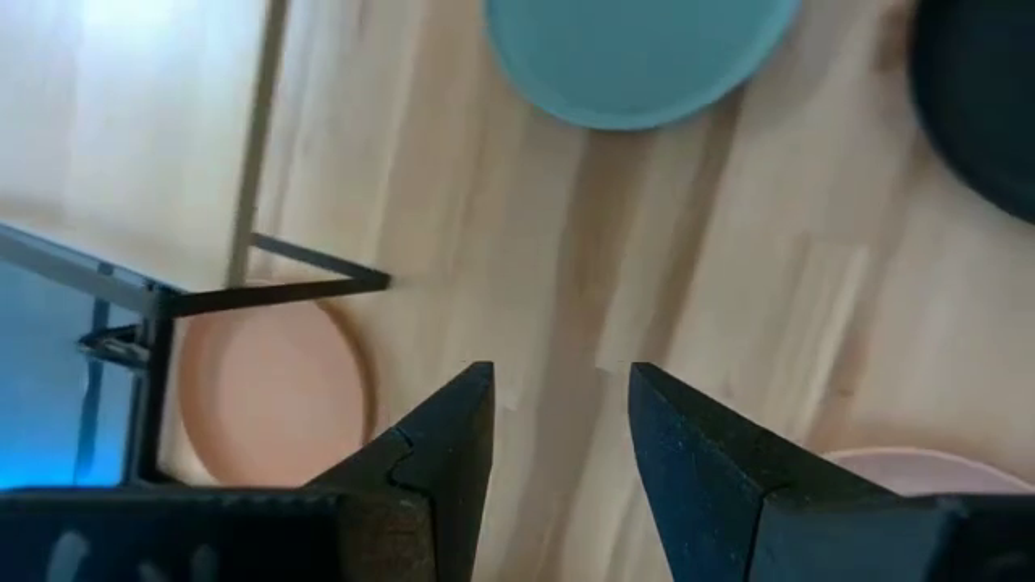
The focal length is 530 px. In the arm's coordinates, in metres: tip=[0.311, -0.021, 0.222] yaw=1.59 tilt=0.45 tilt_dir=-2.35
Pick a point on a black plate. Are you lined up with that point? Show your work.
Black plate: pixel (972, 59)
Spot straight below the gripper: (657, 315)
Gap right in the picture: about 0.157 m
Gap up in the picture: about 0.133 m
Picture right, in the arm's axes = (cos(yaw), sin(yaw)) = (cos(1.59), sin(1.59)) = (-0.019, 1.000)
Picture up, in the arm's axes = (-sin(yaw), cos(yaw)) = (-1.000, -0.019)
Move = gap right * picture right + gap up * picture up = 0.157 * (-0.019, 1.000) + 0.133 * (-1.000, -0.019) = (-0.136, 0.154) m
New position = tip + move = (0.311, -0.021) + (-0.136, 0.154) = (0.175, 0.133) m
Distance to move = sqrt((-0.136)^2 + 0.154^2) = 0.205 m
Lined up (within 0.02 m)? 0.205 >= 0.02, so no
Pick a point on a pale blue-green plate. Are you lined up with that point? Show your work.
Pale blue-green plate: pixel (623, 63)
Spot straight below the gripper: (657, 315)
Gap right in the picture: about -0.020 m
Gap up in the picture: about 0.155 m
Picture right, in the arm's axes = (cos(yaw), sin(yaw)) = (cos(1.59), sin(1.59)) = (-0.019, 1.000)
Picture up, in the arm's axes = (-sin(yaw), cos(yaw)) = (-1.000, -0.019)
Move = gap right * picture right + gap up * picture up = -0.020 * (-0.019, 1.000) + 0.155 * (-1.000, -0.019) = (-0.155, -0.023) m
New position = tip + move = (0.311, -0.021) + (-0.155, -0.023) = (0.156, -0.044) m
Distance to move = sqrt((-0.155)^2 + (-0.023)^2) = 0.157 m
Lined up (within 0.02 m)? 0.157 >= 0.02, so no
